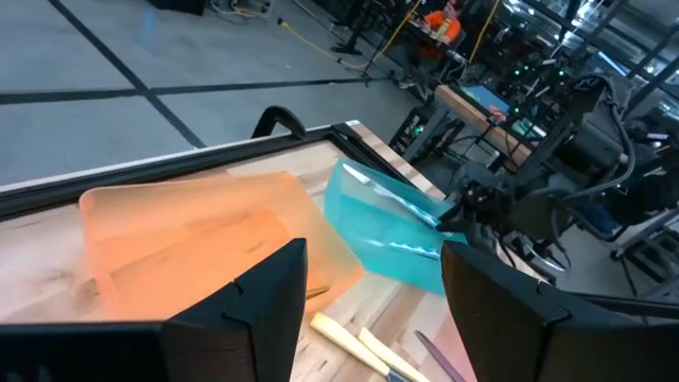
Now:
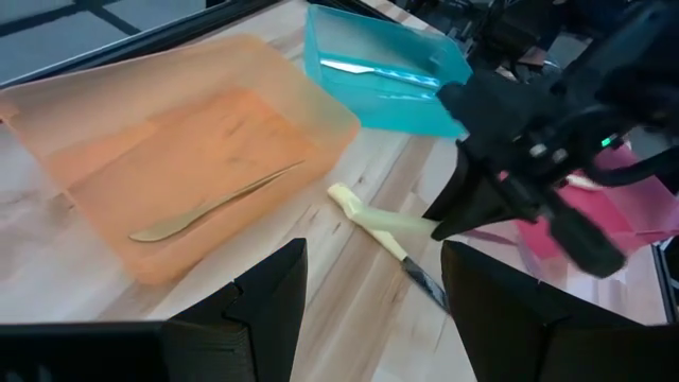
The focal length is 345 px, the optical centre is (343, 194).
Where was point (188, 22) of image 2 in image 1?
[238, 148]
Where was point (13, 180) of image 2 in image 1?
[58, 259]
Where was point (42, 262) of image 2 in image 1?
hidden
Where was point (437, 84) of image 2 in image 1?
[433, 240]
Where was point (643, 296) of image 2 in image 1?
out of view
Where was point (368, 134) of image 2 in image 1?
[367, 276]
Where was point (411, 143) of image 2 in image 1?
[402, 292]
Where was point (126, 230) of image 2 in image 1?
hidden
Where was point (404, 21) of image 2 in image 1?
[413, 179]
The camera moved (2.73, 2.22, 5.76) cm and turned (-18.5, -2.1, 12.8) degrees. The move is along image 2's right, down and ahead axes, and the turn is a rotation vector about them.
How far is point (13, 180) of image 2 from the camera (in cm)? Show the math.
Match in image 1: (58, 259)
Lens distortion: small
Without the rotation = (58, 259) rotated by (18.5, 2.1, -12.8) degrees = (96, 204)
Parallax in x = 96 - 13 = 83 px
Pixels from centre = 96 - 343 = -247 px
Depth = (focal length * move right - pixels from centre * move ahead) / parallax = (345 * 2.73 - (-247) * 5.76) / 83 = (941.85 - (-1422.72)) / 83 = 2364.57 / 83 = 28.5 cm
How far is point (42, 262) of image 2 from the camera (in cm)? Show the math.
Match in image 1: hidden, so can't triangulate
Depth ≈ 25.5 cm
